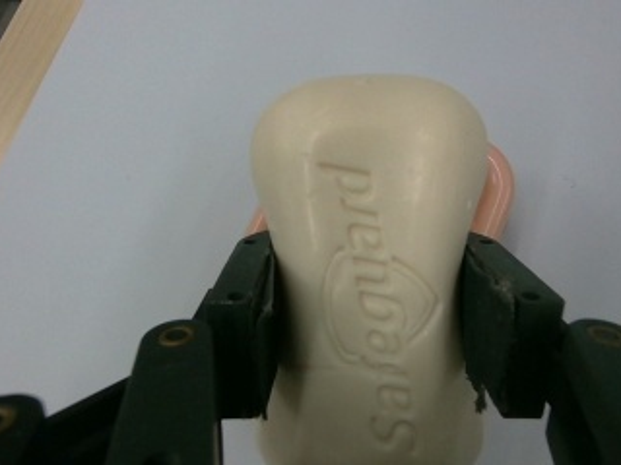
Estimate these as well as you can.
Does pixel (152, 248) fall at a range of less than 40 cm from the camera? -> Yes.
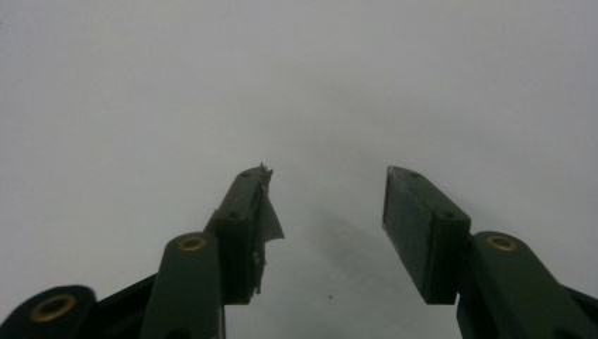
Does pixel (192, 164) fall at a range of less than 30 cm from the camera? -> Yes.
